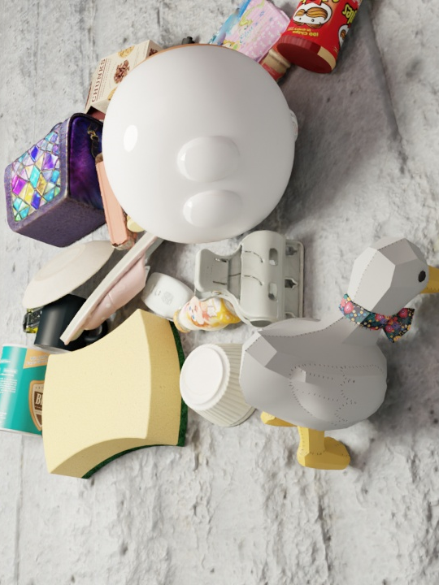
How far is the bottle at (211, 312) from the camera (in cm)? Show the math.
Edges: (173, 320), (238, 316)
True size: about 9.2 cm
Size in the image = sqrt((238 - 173)^2 + (320 - 316)^2) = 65 px
Focal length: about 750 px
Depth = focal length * true size / size in the image = 750 * 9.2 / 65 = 106.2 cm
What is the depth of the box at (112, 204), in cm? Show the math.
Edges: (95, 160), (131, 246)
True size: about 16.0 cm
Size in the image = sqrt((131 - 95)^2 + (246 - 160)^2) = 93 px
Depth = focal length * true size / size in the image = 750 * 16.0 / 93 = 129.0 cm
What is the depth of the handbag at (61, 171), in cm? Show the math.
Edges: (67, 118), (66, 246)
True size: about 23.7 cm
Size in the image = sqrt((67 - 66)^2 + (246 - 118)^2) = 128 px
Depth = focal length * true size / size in the image = 750 * 23.7 / 128 = 138.9 cm
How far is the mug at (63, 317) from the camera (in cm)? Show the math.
Edges: (35, 332), (107, 332)
True size: about 12.2 cm
Size in the image = 107 - 35 = 72 px
Depth = focal length * true size / size in the image = 750 * 12.2 / 72 = 127.1 cm
